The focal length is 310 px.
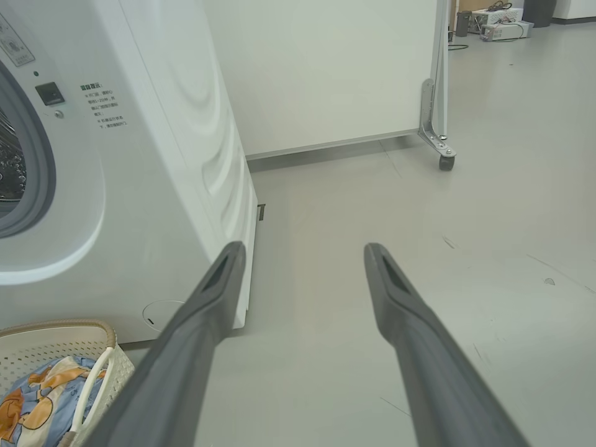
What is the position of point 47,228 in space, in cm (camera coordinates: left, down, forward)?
(31.2, 0.7, 36.8)

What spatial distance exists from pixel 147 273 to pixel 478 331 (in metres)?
0.491

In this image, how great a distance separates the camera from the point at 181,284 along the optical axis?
16.73 inches

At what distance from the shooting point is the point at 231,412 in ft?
1.401

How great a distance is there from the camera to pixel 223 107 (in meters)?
0.585

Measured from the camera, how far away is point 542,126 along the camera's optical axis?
3.085 feet

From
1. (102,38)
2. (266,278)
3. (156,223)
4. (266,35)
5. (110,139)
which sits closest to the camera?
(102,38)

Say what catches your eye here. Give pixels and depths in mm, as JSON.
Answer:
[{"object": "white wheeled partition", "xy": [330, 74], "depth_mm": 781}]

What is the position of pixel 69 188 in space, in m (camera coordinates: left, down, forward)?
(0.260, -0.040, 0.338)

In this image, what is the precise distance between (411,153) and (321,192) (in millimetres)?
319

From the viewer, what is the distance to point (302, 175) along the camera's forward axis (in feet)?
3.026

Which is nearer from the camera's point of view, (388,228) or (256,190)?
(388,228)

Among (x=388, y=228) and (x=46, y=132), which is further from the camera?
(x=388, y=228)

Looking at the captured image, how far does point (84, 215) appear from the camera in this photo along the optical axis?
35.7cm

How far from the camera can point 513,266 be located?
551mm

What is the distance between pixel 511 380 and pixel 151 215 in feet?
1.670

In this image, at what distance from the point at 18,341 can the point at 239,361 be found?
12.88 inches

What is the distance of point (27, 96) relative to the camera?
0.924 feet
